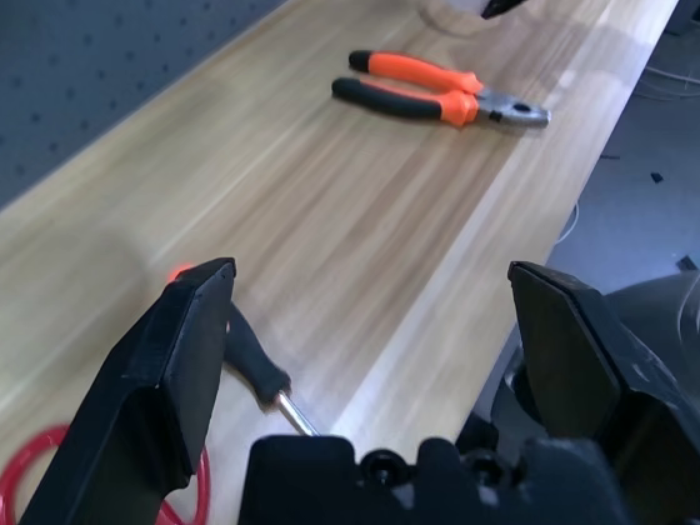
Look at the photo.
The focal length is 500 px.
Between pixel column 674, row 119 and pixel column 498, row 38, the one more in the foreground is pixel column 498, row 38.
Along the camera's viewing axis, pixel column 403, row 143 is 34.2cm out.
As far as I can tell, pixel column 176, row 140 is 32.6cm from the camera.
